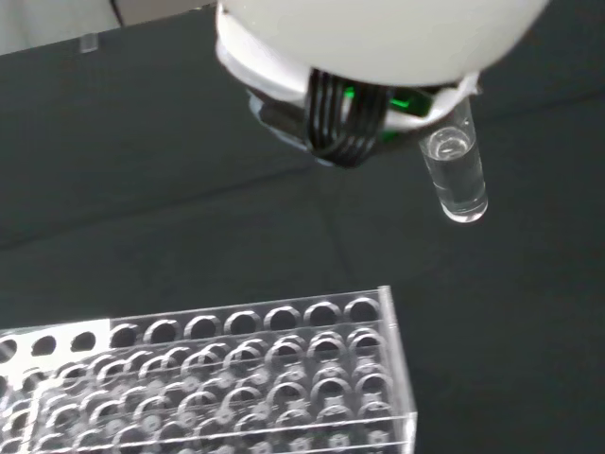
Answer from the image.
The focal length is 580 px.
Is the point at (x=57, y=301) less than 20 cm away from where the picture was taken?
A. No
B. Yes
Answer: A
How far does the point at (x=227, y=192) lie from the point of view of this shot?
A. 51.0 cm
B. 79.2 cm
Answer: A
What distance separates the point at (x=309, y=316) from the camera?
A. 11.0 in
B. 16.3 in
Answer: B
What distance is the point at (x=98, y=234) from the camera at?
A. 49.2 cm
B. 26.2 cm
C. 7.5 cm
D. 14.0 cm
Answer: A
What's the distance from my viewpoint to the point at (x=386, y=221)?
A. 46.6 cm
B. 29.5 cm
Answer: A
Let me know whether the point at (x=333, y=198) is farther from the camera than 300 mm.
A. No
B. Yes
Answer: B
